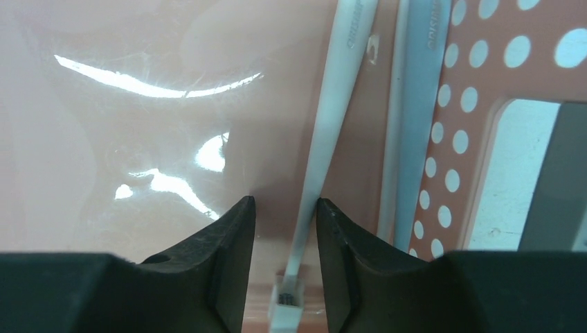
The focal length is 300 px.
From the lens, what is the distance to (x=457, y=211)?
0.105m

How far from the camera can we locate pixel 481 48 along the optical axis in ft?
0.307

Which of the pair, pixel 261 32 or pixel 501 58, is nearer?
pixel 501 58

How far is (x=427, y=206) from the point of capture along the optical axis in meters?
0.124

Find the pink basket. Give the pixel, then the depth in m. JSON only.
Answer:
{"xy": [457, 139], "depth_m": 0.106}

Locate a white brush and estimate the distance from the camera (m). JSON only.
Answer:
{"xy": [331, 125], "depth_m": 0.131}

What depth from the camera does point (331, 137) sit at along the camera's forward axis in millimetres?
133

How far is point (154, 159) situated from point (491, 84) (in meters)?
0.137

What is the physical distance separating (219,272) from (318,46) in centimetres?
9.8

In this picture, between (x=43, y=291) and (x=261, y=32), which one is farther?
(x=261, y=32)

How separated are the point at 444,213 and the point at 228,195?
0.313ft

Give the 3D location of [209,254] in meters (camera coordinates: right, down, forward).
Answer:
(-0.021, 0.022, 0.076)

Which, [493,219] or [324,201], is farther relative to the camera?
[493,219]

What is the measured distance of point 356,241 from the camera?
3.48 inches

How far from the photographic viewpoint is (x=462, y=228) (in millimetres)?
103

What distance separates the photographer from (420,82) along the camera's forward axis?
12.2 centimetres

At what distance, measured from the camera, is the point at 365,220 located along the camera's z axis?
149 millimetres

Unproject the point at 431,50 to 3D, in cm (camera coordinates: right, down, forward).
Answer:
(5.5, -4.6, 11.8)

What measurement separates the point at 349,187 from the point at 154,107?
3.81 inches
